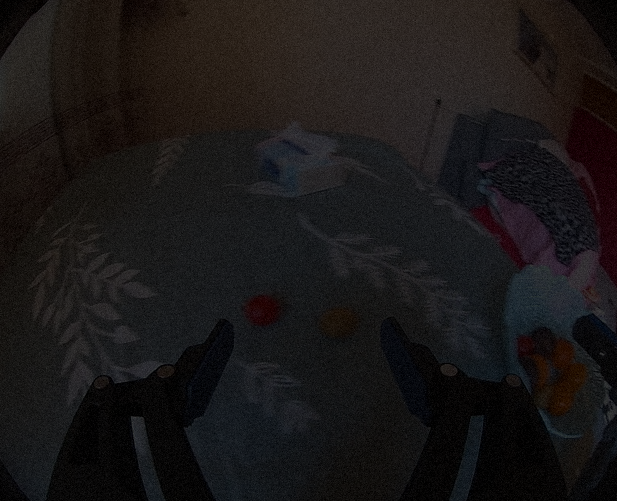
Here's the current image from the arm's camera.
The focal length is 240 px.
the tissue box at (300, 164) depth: 320 millimetres
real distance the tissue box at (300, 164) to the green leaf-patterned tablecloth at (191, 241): 175 millimetres
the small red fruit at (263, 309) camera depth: 186 millimetres
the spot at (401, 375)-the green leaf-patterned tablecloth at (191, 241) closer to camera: The spot at (401, 375)
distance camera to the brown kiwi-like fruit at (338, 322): 185 millimetres
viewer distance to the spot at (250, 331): 190 millimetres
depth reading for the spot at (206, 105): 865 millimetres
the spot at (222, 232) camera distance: 271 millimetres
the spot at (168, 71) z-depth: 699 millimetres
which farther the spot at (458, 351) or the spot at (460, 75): The spot at (460, 75)
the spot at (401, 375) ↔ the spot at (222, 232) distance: 243 millimetres
